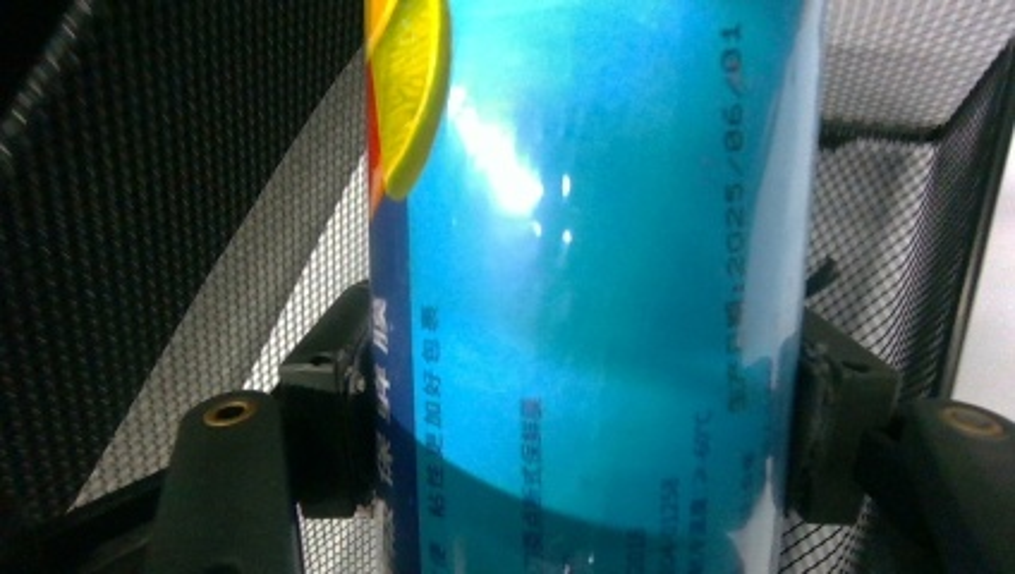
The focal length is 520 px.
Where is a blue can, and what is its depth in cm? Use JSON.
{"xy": [587, 297], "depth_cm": 5.8}
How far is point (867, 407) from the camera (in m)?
0.068
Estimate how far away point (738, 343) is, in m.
0.060
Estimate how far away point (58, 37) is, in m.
0.103
